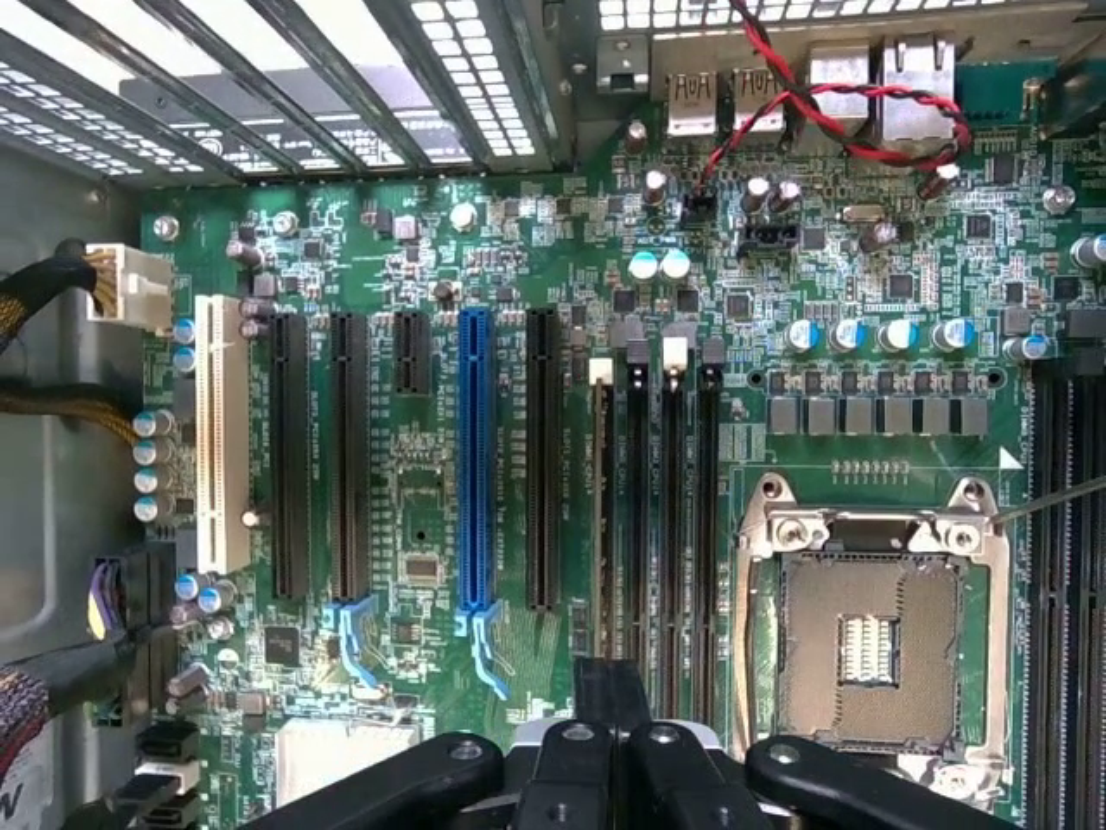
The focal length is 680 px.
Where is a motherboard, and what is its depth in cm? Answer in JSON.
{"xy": [505, 427], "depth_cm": 21.2}
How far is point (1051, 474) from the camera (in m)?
0.188
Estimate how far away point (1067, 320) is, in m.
0.187
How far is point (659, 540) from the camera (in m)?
0.204
